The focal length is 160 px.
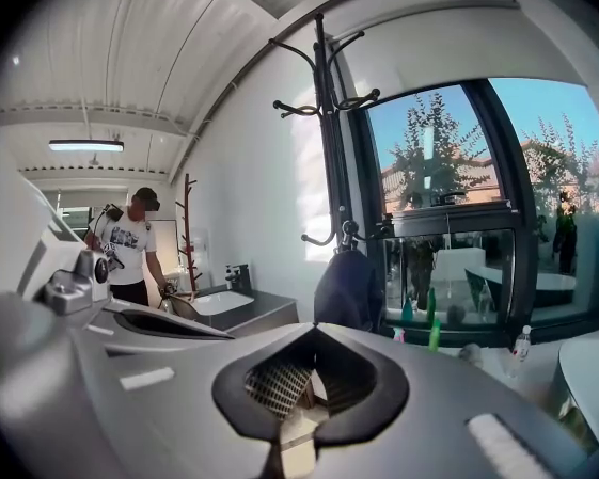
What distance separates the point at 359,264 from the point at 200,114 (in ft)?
8.244

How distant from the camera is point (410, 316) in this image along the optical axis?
783 mm

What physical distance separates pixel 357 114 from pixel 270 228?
840 mm

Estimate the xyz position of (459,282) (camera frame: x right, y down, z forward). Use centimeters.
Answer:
(79.2, 20.8, 56.5)

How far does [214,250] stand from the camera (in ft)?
4.855

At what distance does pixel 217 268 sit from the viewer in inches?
57.32

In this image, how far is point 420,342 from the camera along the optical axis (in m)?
0.605

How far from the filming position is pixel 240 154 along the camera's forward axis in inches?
44.44

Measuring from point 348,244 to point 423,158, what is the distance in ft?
2.474

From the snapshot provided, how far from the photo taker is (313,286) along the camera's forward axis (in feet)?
2.329

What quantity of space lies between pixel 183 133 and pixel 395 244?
9.671 ft

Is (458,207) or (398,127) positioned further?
(398,127)

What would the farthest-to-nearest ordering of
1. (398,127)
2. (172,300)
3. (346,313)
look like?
(172,300) > (398,127) > (346,313)

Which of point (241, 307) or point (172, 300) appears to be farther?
point (172, 300)

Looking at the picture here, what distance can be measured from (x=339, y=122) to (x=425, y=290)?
919mm

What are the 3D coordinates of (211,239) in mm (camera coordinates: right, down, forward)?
(-858, -5, 1503)

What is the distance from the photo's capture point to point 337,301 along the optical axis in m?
0.208

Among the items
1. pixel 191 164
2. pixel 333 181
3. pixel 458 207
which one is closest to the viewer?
pixel 333 181

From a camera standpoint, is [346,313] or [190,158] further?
[190,158]

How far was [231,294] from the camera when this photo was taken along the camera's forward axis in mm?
962

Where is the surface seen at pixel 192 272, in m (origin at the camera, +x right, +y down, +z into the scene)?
(-0.895, 0.266, 1.222)

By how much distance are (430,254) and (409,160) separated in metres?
0.498

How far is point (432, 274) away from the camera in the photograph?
67.3cm
